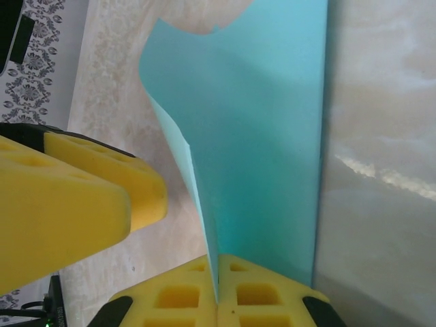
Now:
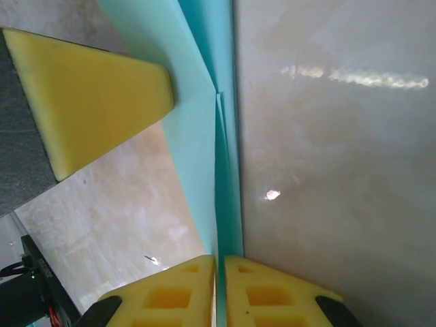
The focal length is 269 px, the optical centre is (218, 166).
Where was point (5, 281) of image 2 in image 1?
[18, 324]
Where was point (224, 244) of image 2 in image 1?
moved
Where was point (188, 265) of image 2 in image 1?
on the gripper
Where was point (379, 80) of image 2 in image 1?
out of view
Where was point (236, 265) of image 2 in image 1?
on the gripper
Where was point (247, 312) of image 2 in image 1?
on the gripper
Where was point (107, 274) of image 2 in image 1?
out of view
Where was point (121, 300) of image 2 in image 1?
on the gripper
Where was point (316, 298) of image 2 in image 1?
on the gripper
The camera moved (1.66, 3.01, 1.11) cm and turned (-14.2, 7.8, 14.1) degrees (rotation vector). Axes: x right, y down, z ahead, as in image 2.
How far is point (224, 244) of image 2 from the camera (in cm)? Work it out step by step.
Match in image 1: it moved, so can't triangulate
Depth ~ 8.8 cm
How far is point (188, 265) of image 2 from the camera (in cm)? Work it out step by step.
Match in image 1: it moves with the camera, so can't triangulate
Depth ~ 8.1 cm
